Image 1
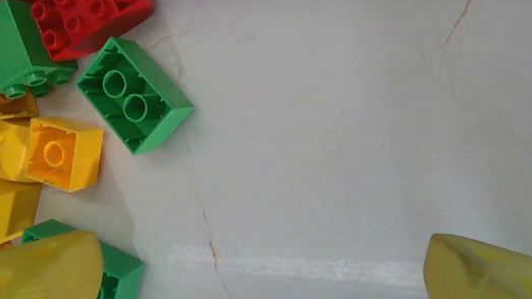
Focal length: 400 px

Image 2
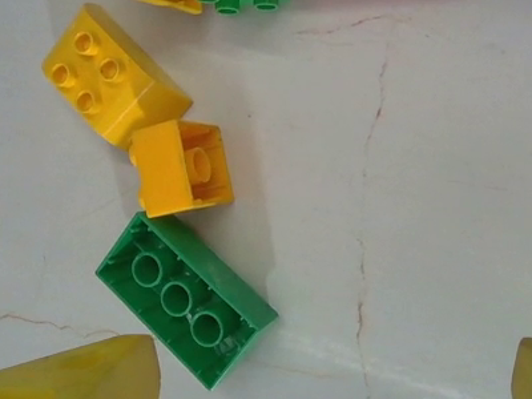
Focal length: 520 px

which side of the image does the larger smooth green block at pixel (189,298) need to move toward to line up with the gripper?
right

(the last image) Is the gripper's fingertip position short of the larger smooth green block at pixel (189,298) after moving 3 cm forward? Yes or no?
yes

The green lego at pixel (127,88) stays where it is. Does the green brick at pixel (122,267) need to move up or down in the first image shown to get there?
up

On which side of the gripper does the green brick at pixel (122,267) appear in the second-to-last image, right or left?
left

